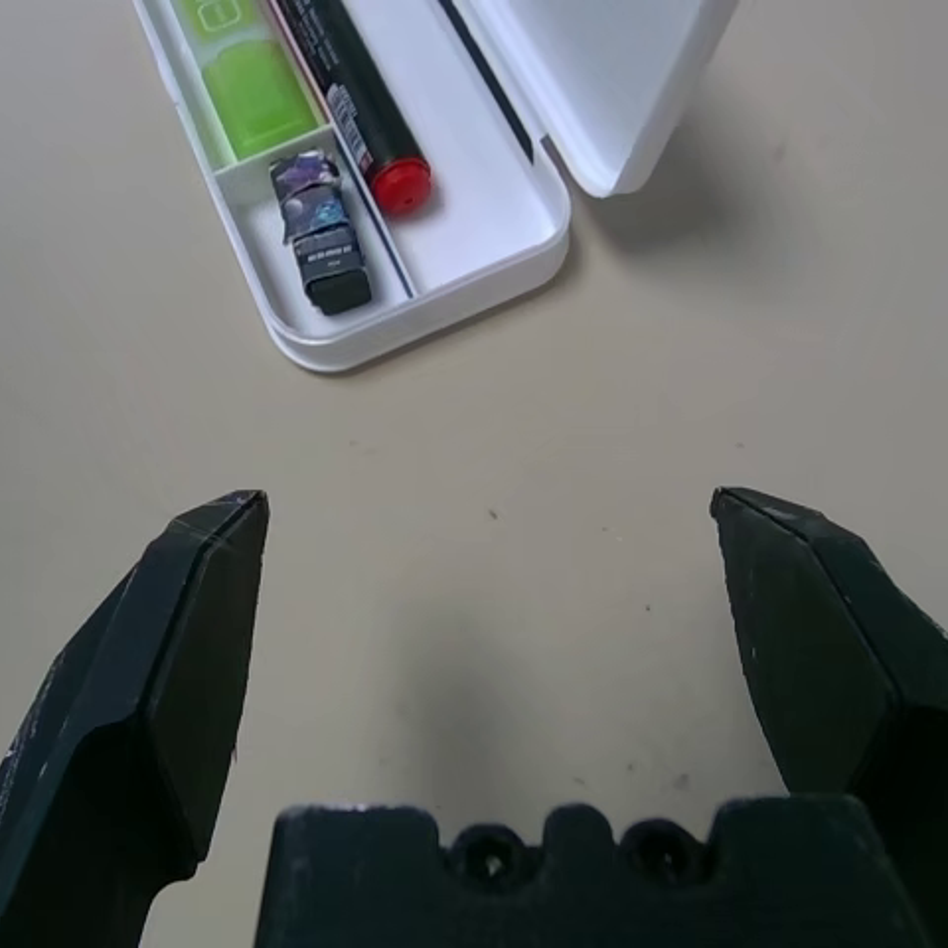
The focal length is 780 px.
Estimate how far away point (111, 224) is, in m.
0.23
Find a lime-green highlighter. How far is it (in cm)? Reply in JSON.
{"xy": [259, 99], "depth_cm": 21.8}
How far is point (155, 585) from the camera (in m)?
0.09
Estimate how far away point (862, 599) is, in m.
0.09
